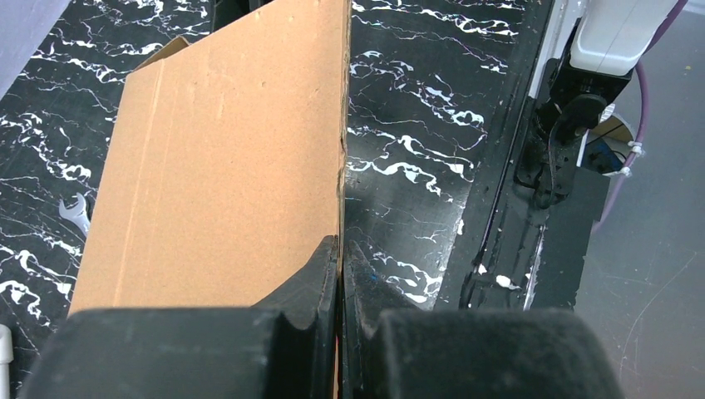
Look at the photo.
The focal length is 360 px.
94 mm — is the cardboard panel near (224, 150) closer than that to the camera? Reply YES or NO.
NO

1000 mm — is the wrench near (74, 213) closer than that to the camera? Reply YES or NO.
YES

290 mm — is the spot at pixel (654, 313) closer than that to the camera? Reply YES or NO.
NO

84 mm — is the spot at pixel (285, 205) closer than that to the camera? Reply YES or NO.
NO

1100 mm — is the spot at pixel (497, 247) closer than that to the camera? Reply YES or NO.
YES

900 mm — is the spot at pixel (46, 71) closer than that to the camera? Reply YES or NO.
YES

